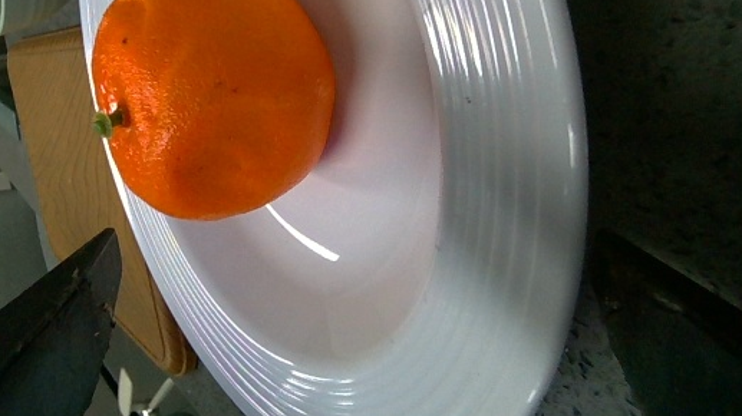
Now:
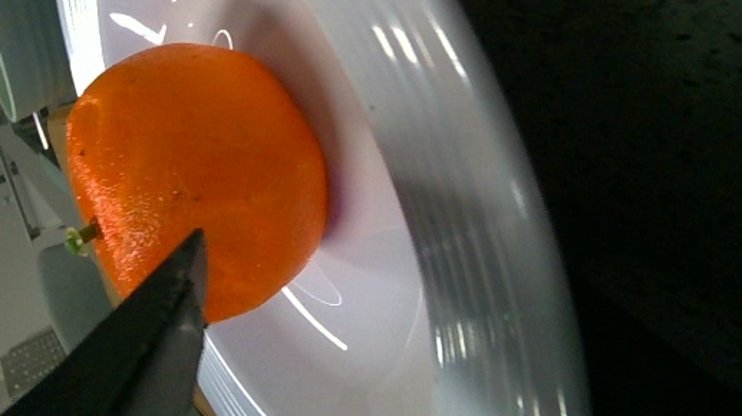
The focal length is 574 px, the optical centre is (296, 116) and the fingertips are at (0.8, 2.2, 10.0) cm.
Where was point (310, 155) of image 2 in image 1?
[327, 75]
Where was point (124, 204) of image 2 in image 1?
[166, 86]
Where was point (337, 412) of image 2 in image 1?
[297, 313]
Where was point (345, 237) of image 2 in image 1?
[340, 160]
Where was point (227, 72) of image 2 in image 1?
out of view
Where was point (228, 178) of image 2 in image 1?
[263, 76]
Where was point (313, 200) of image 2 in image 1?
[323, 117]
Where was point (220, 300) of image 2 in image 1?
[230, 194]
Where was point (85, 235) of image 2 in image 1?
[113, 119]
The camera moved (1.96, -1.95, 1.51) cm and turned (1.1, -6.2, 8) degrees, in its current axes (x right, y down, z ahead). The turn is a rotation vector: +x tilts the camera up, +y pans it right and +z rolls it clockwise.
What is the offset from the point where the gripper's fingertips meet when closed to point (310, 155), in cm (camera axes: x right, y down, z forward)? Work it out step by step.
In image 1: (327, 75)
Lens distortion: small
Without the rotation = (327, 75) rotated by (-1.1, 6.2, -8) degrees = (384, 77)
Shift in y = 77 - 155 = -78 px
Pixels from centre = 77 - 116 = -39 px
Depth = (focal length * move down - pixels from centre * move ahead) / shift = (574 * (-1.95) - (-39) * 1.51) / (-78) = (-1119.3 - (-58.89)) / (-78) = -1060.41 / (-78) = 13.6 cm
Right of the camera = (x - centre x) * depth / focal length = (310 - 296) * 13.6 / 574 = 0.3 cm
Down from the camera = (y - centre y) * depth / focal length = (155 - 116) * 13.6 / 574 = 0.9 cm
Offset = (right, down, depth) - fingertips = (0.3, 0.9, 13.6) - (0.8, 2.2, 10.0) = (-0.5, -1.3, 3.6) cm
If I closed now, would that point be between the fingertips? no
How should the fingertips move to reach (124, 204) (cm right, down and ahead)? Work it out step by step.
In image 1: (166, 86)
Lens distortion: small
Without the rotation = (166, 86) rotated by (-1.1, 6.2, -8) degrees = (228, 111)
Shift in x = 228 - 124 = 104 px
Pixels from centre = 228 - 296 = -68 px
Depth = (focal length * move right - pixels from centre * move ahead) / shift = (574 * 1.96 - (-68) * 1.51) / 104 = (1125.04 - (-102.68)) / 104 = 1227.72 / 104 = 11.8 cm
Right of the camera = (x - centre x) * depth / focal length = (124 - 296) * 11.8 / 574 = -3.5 cm
Down from the camera = (y - centre y) * depth / focal length = (204 - 116) * 11.8 / 574 = 1.8 cm
Offset = (right, down, depth) - fingertips = (-3.5, 1.8, 11.8) - (0.8, 2.2, 10.0) = (-4.3, -0.4, 1.8) cm
If I closed now, would that point be between the fingertips? no
